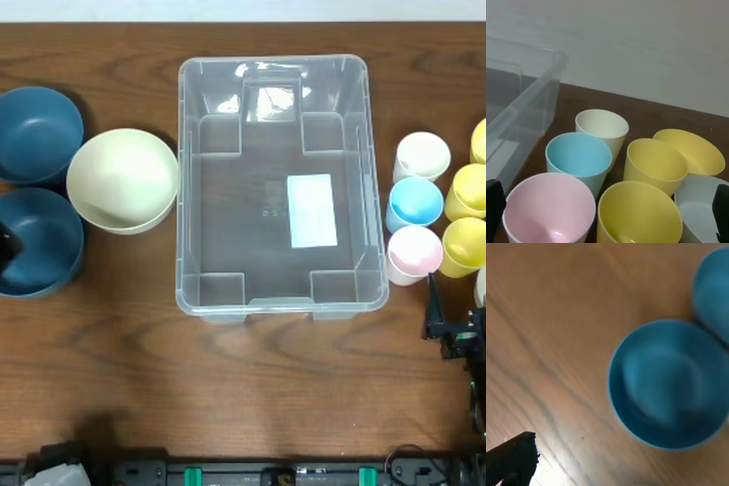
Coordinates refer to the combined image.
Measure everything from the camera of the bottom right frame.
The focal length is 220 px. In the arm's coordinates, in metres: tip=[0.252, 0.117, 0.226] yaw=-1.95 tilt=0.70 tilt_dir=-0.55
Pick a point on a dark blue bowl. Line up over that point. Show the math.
Dark blue bowl: at (671, 381)
Going straight down, the gripper lands at: (612, 424)
Gap right in the image ≈ 0.089 m
Gap up in the image ≈ 0.067 m
Image right, in the arm's axes = (cos(yaw), sin(yaw)) = (cos(-1.95), sin(-1.95)) = (-0.370, -0.929)
Image up, in the arm's axes = (-sin(yaw), cos(yaw)) = (0.929, -0.370)
Move = gap right * image right + gap up * image up = 0.089 * (-0.370, -0.929) + 0.067 * (0.929, -0.370) = (0.029, -0.107) m
Target = tip + move = (0.252, 0.117) + (0.029, -0.107) = (0.281, 0.010) m
Distance to move = sqrt(0.029^2 + (-0.107)^2) = 0.111 m
Lined up to begin with (within 0.02 m)? 0.111 >= 0.02, so no
